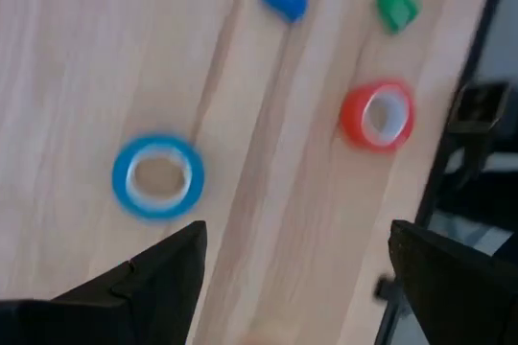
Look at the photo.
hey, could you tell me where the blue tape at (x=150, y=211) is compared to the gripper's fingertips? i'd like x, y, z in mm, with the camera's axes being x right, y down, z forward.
(-89, 5, 101)
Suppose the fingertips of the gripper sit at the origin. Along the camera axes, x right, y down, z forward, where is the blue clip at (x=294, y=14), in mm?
(12, -144, 130)
